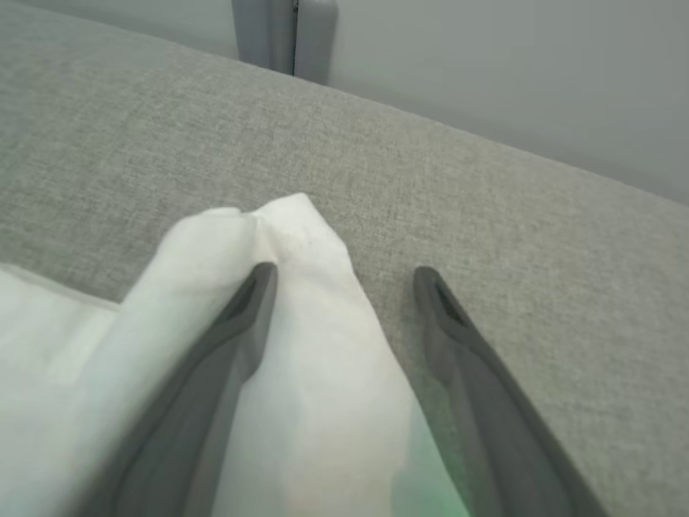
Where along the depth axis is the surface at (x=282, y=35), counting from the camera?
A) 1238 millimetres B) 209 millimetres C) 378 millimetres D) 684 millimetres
C)
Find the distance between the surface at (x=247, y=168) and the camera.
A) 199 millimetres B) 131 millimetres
B)
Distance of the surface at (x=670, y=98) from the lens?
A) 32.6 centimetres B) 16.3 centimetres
A)
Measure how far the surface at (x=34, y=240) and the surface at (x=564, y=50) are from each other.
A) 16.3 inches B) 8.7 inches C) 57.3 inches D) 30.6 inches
A)
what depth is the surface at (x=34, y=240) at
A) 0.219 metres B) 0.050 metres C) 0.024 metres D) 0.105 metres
D)
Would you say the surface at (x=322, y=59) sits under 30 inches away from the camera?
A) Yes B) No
A)
